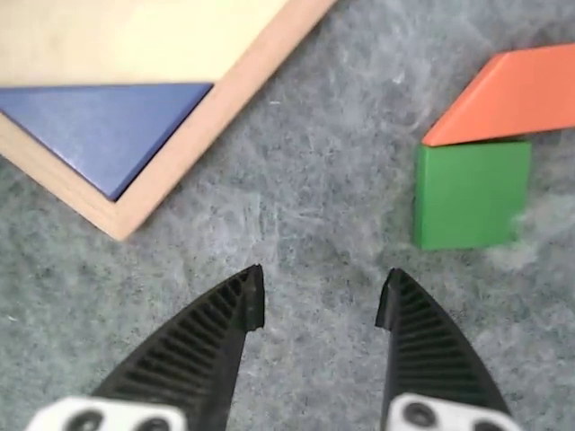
How far back from the lens is the orange parallelogram at (512, 94)? Answer: 126 millimetres
From the camera, how far is the green square at (473, 193)? Answer: 134 millimetres
51 millimetres — is the spot at (245, 83) closer than that to the camera? Return a boolean. Answer: False
What distance separates the orange parallelogram at (512, 94) from the spot at (493, 410)? Answer: 94 millimetres
By what amount is the spot at (194, 315) deeper than the spot at (493, 410)? Answer: 25 millimetres
